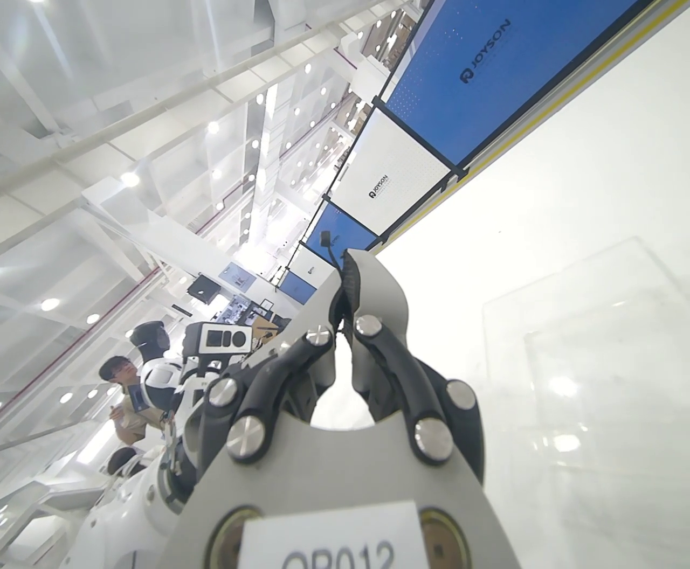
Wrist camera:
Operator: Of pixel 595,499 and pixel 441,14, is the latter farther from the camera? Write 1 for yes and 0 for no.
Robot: 1
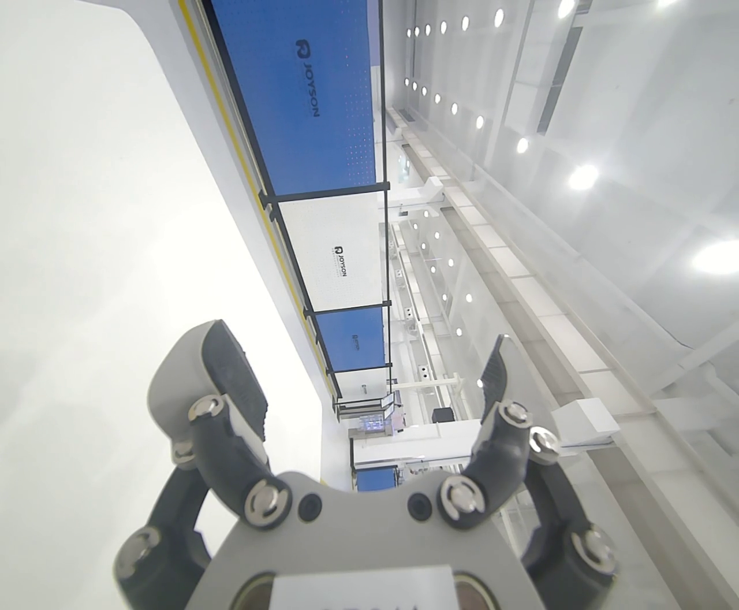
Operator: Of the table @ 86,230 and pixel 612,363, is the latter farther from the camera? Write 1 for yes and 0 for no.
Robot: 1
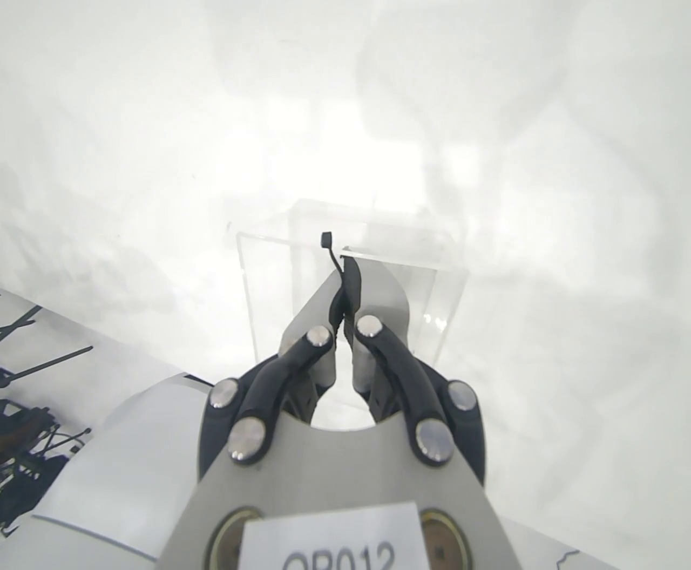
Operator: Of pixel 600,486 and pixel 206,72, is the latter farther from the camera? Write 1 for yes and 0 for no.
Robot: 0
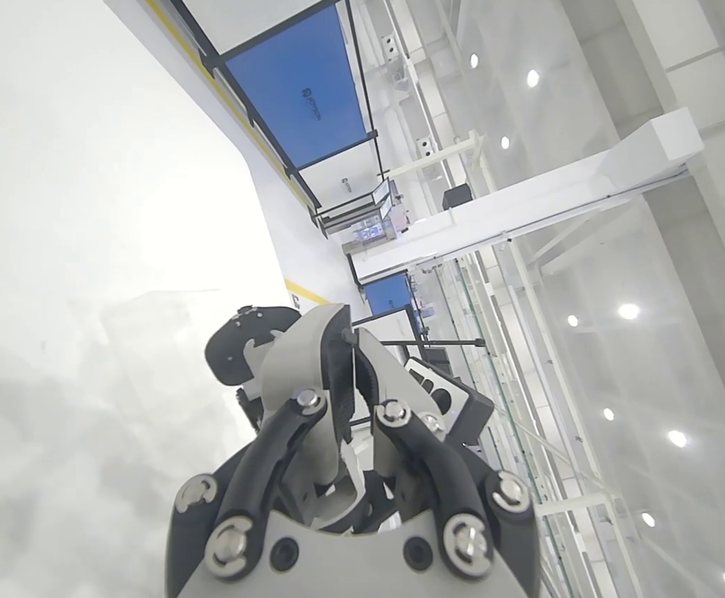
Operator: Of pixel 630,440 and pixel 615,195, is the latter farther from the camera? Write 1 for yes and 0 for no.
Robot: 0
